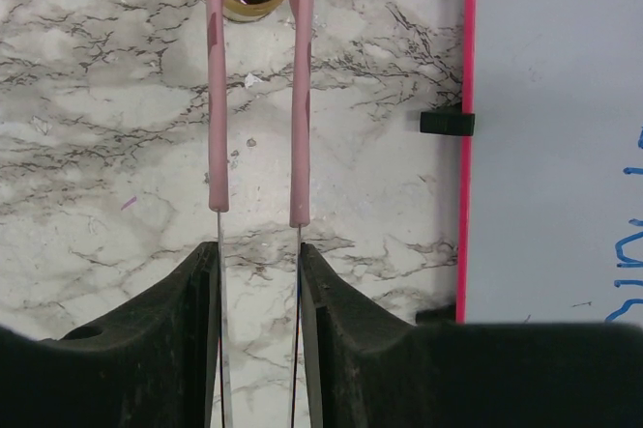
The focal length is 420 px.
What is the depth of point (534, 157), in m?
0.235
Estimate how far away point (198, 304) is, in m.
0.099
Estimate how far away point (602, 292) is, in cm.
23.4
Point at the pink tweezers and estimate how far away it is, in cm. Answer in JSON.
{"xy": [216, 109], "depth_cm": 14.3}
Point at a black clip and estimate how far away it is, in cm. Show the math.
Position in the image: (447, 122)
Edges: (419, 116), (473, 121)
Span in the image = √((473 − 419)² + (121 − 116)²) = 54 px
True span ≈ 3.1 cm
Depth = focal length × true span / span in the image = 420 × 3.1 / 54 = 24.1 cm
